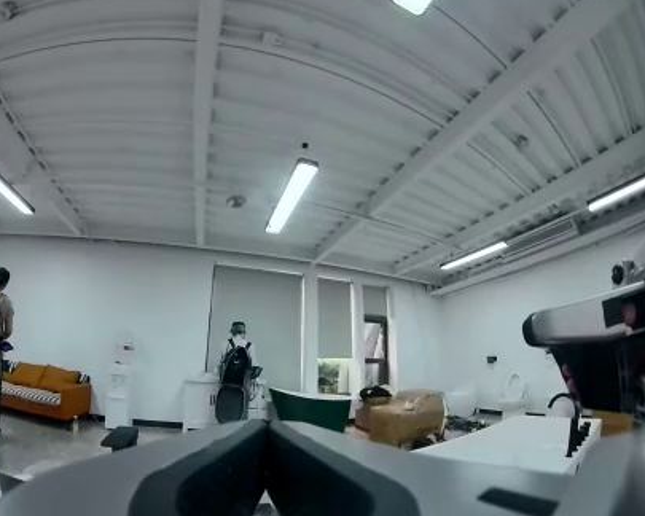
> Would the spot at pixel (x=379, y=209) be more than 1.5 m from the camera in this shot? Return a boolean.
True
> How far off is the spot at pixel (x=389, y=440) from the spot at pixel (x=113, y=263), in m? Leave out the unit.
4.43
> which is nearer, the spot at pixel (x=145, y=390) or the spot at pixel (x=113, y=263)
spot at pixel (x=145, y=390)
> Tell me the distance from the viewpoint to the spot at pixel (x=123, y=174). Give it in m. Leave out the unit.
2.01
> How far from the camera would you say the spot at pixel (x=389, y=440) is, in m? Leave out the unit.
2.29
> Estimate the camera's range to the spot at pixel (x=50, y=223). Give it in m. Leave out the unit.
2.25
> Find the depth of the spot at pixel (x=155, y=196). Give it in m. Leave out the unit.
2.44
